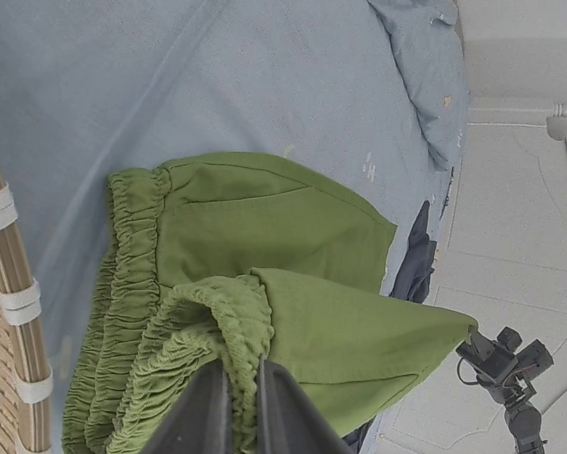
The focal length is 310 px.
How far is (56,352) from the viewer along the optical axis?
0.424ft

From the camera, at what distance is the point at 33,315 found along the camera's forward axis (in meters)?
0.063

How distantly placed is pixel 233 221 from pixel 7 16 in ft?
0.569

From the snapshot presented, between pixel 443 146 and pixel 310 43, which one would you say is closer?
pixel 310 43

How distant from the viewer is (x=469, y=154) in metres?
1.122

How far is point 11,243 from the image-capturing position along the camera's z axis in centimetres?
5.7

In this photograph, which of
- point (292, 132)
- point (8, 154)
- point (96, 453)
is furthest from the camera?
point (292, 132)

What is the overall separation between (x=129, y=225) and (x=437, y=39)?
2.131 feet

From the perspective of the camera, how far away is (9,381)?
0.078m

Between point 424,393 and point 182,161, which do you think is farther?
point 424,393

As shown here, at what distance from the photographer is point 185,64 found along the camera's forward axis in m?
0.168

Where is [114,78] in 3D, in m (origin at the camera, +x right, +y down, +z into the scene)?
(-0.086, -0.076, 0.133)

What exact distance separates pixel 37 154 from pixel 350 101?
1.114 ft

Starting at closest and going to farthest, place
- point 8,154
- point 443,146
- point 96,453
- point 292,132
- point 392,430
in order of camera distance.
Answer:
point 8,154 → point 96,453 → point 292,132 → point 443,146 → point 392,430

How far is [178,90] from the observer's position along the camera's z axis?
0.552 ft

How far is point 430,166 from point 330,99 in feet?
1.970

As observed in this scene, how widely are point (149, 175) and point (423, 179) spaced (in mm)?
714

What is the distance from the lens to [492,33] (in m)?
1.264

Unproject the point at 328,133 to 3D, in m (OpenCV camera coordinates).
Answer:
(0.050, -0.100, 0.325)

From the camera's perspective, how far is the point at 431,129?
671 millimetres

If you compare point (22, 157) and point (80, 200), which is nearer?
point (22, 157)

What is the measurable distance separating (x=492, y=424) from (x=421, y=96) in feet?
3.116

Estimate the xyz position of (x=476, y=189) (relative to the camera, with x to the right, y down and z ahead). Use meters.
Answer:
(0.720, -0.128, 1.061)
